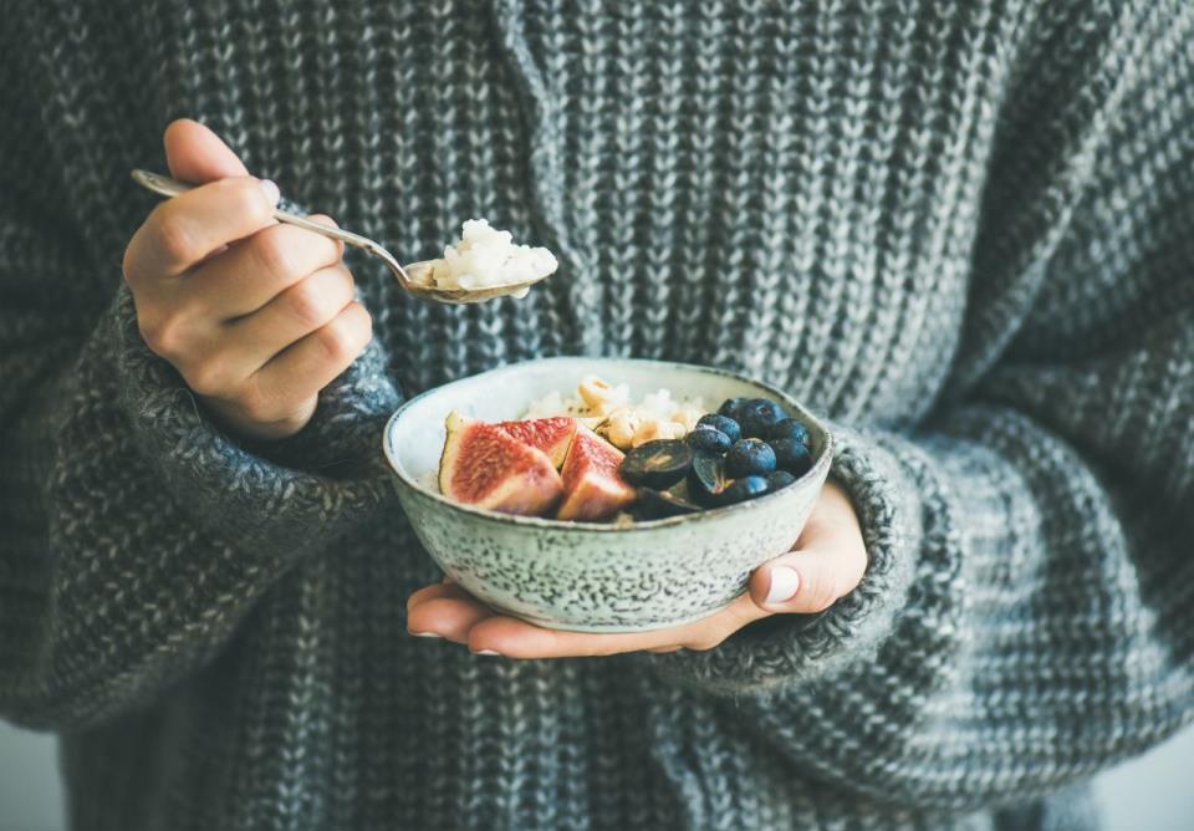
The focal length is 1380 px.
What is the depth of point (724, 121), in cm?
61.4
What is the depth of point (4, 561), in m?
0.66
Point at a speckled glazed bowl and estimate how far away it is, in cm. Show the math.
Pixel: (593, 552)
Opposite edges: (396, 485), (795, 538)
Span in pixels = √((795 − 396)² + (538 − 485)²) = 403 px
True span ≈ 13.4 cm
Distance from the camera = focal length × true span ÷ span in pixels = 1380 × 13.4 ÷ 403 = 45.9 cm
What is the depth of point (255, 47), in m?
0.58
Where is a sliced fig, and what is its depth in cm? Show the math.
Pixel: (495, 469)
Opposite edges: (444, 445), (559, 499)
Span in pixels = √((559 − 444)² + (499 − 445)²) = 127 px
True span ≈ 4.3 cm
Distance from the camera = focal length × true span ÷ span in pixels = 1380 × 4.3 ÷ 127 = 46.7 cm
